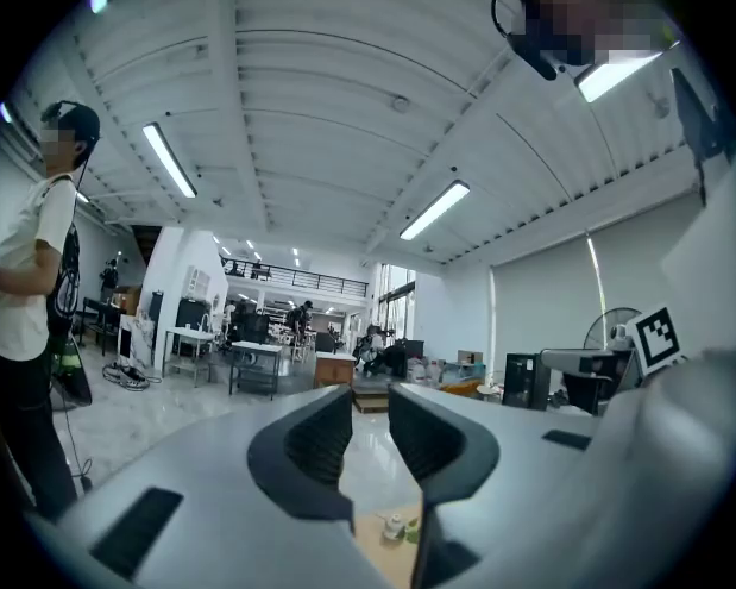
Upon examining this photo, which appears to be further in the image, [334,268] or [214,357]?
[334,268]

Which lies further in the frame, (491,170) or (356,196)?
(356,196)

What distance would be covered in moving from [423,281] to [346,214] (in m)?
3.083

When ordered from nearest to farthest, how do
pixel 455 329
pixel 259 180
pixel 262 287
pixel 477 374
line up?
pixel 259 180
pixel 477 374
pixel 455 329
pixel 262 287

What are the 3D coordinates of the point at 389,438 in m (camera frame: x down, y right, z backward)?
(1.666, 0.250, -1.742)

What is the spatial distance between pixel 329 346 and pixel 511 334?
10.451 feet

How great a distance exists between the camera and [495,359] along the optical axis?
271.2 cm

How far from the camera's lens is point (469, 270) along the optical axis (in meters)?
3.412

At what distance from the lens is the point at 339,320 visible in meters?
6.514

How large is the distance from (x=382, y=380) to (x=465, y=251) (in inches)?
125.55

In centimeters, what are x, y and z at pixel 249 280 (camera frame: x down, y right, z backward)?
(-50.5, -421.1, -566.6)

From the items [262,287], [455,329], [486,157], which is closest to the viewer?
[486,157]

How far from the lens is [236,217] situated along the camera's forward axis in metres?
2.740

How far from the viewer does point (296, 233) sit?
3.159 m

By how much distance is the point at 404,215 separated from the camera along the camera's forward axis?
2539 mm

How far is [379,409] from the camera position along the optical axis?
2.472 meters

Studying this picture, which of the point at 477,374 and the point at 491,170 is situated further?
the point at 477,374

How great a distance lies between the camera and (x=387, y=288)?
6.584 metres

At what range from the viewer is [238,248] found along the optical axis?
5.317 meters

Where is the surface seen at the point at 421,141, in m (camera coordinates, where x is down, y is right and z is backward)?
(-1.453, 0.509, -1.352)

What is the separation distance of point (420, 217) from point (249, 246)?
572.3 cm

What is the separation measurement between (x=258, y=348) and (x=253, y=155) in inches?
102.85

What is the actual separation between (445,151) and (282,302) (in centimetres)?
643.0
